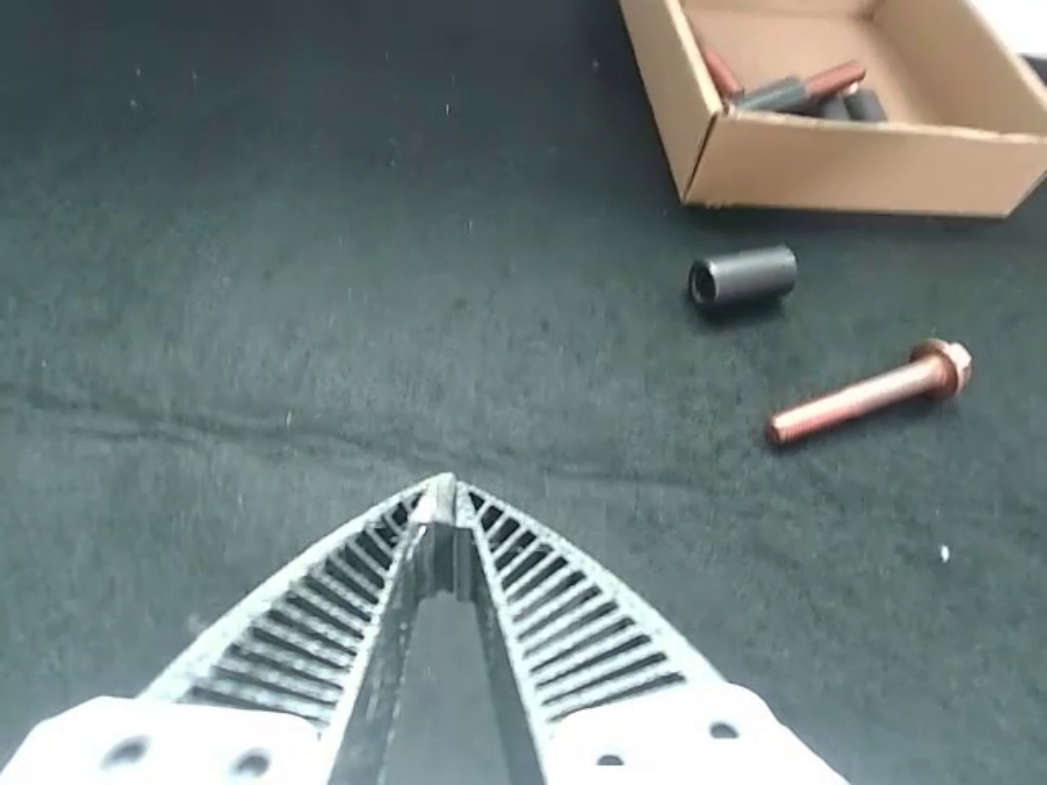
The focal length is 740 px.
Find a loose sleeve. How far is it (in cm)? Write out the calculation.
Location: (745, 277)
Edge pixels: (685, 291), (797, 273)
Size in pixels = √((797 − 685)² + (291 − 273)²) = 113 px
Physical size ≈ 3.8 cm
Depth = focal length × physical size / size in pixels = 740 × 3.8 / 113 = 24.9 cm
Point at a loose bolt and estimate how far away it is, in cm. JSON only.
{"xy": [871, 393], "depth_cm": 23.4}
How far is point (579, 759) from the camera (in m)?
0.073
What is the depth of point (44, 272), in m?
0.217
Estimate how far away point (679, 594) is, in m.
0.196
